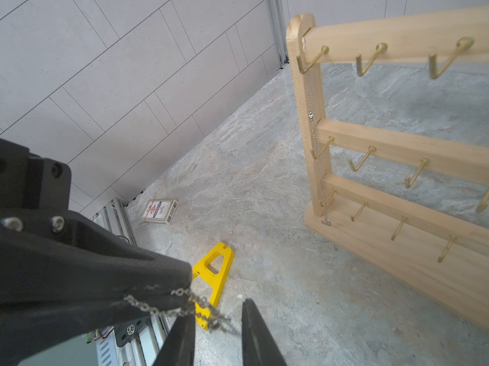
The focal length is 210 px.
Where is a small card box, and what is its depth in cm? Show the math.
Position in the image: (159, 210)
Endpoints: (158, 223), (160, 199)
Apparent span = sqrt((160 - 158)^2 + (223 - 199)^2) = 24 px
Actual span: about 6.2 cm
Depth = focal length * actual span / apparent span = 210 * 6.2 / 24 = 54.2 cm
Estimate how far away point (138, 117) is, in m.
0.638
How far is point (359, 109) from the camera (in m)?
0.471
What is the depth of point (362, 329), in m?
0.272
